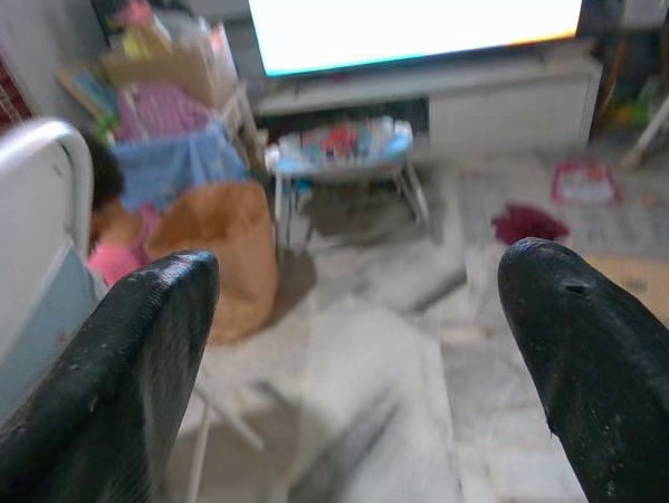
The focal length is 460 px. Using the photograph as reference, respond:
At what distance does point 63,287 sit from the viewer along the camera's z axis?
534mm

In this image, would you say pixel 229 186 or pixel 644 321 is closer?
pixel 644 321

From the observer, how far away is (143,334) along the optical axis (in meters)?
0.065

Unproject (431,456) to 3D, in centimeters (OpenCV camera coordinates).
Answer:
(18.3, 38.5, 85.5)

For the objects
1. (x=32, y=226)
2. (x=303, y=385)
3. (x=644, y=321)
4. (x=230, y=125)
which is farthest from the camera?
(x=230, y=125)

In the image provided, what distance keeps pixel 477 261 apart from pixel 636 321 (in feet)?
4.026

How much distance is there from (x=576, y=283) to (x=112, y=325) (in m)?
0.073

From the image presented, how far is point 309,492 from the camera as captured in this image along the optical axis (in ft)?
2.763

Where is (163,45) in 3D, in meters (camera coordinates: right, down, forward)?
(-0.478, -0.578, 1.263)

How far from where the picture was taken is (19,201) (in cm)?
40.2

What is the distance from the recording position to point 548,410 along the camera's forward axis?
8.2 centimetres

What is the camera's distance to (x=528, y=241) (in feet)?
0.321

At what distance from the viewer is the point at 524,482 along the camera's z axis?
0.798 meters

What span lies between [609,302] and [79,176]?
565mm

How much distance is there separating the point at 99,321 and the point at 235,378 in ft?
3.466

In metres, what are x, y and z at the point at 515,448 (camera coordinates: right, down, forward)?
(0.335, 0.365, 0.842)

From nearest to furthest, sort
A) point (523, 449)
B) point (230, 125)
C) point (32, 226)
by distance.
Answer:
point (32, 226) < point (523, 449) < point (230, 125)

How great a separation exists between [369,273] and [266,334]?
0.331 m

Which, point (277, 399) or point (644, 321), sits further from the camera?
point (277, 399)

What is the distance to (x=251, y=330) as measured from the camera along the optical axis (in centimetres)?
114.3

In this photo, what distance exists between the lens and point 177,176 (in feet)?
4.121

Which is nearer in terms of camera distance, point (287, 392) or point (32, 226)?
point (32, 226)

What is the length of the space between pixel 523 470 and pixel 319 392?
418 millimetres
